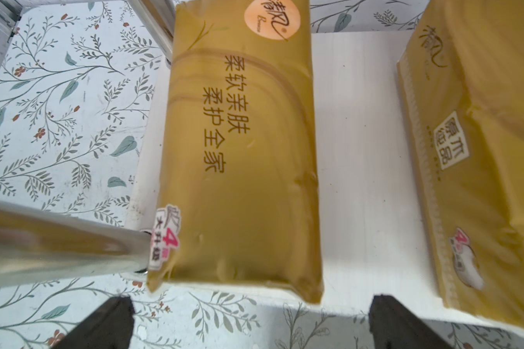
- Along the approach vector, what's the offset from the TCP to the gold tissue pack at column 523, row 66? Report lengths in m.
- 0.055 m
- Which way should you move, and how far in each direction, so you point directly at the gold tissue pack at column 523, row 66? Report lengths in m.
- right 0.114 m, up 0.072 m
